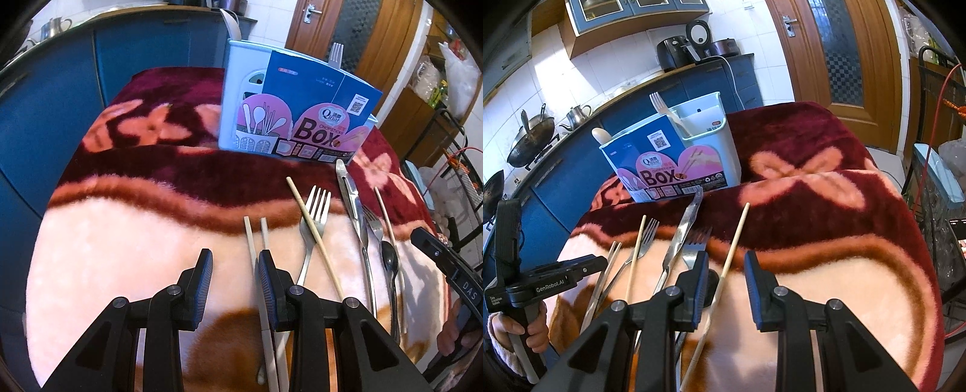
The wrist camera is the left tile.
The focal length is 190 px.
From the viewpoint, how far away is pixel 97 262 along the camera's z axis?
0.357 ft

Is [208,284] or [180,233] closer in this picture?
[208,284]

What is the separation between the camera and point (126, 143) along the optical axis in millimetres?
197

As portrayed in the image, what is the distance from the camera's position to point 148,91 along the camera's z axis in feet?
0.836

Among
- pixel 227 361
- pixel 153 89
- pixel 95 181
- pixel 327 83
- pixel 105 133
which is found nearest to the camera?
pixel 227 361

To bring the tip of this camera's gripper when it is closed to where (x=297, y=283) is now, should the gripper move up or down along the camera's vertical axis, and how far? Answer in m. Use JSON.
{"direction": "down", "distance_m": 0.022}

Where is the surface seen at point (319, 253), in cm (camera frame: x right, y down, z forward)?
(6.8, 3.9, 14.1)

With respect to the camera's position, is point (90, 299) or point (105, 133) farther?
point (105, 133)

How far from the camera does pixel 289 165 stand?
193mm

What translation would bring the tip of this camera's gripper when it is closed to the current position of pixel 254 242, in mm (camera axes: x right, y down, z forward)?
(13, -8, 9)

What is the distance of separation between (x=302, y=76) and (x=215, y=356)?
21.4 centimetres

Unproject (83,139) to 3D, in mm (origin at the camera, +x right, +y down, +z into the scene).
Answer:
(-222, -96, 186)

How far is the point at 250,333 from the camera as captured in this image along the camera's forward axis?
0.337 ft

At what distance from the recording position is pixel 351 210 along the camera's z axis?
0.168 metres

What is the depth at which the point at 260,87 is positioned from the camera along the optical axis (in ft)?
0.433

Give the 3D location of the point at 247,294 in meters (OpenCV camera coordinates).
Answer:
(0.007, 0.060, 0.118)

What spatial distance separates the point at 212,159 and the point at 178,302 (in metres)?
0.139

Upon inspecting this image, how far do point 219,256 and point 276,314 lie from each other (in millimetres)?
70

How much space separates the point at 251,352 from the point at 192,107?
28.6 cm

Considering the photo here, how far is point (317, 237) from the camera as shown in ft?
0.473

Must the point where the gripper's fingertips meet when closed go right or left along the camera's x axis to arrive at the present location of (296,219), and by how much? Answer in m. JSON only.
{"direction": "right", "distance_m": 0.051}

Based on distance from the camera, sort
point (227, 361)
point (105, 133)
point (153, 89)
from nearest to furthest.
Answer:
point (227, 361) < point (105, 133) < point (153, 89)

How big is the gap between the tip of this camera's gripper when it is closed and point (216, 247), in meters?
0.016

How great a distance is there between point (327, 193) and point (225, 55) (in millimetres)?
1201

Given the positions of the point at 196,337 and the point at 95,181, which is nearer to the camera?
the point at 196,337

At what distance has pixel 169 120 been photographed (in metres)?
0.215

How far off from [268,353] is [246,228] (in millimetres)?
96
